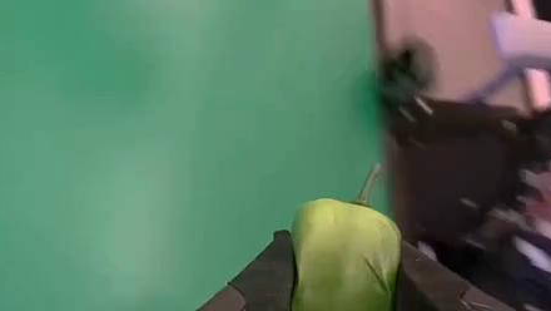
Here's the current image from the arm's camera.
Q1. Range to the green pepper seen at (345, 281)?
A1. 8.1 cm.

Q2. Is the spot at pixel (187, 146) nearer to the camera than the spot at pixel (241, 25), or the other way round?
A2. The spot at pixel (187, 146).

Q3. Camera-to-spot at pixel (328, 207) range?
A3. 9.2 cm.

